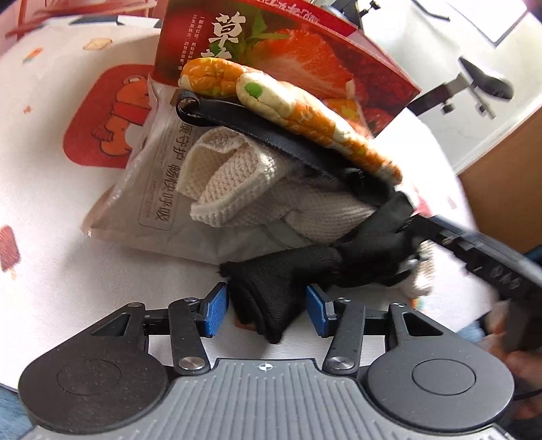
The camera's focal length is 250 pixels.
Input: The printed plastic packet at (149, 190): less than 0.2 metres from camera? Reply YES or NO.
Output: YES.
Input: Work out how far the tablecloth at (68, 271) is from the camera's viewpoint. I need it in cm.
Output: 12.3
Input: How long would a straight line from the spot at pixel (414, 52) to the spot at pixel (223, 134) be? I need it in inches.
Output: 47.0
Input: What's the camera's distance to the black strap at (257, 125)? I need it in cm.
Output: 12.5
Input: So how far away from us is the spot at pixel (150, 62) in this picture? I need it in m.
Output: 0.241
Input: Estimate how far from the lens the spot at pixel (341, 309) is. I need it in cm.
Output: 9.8
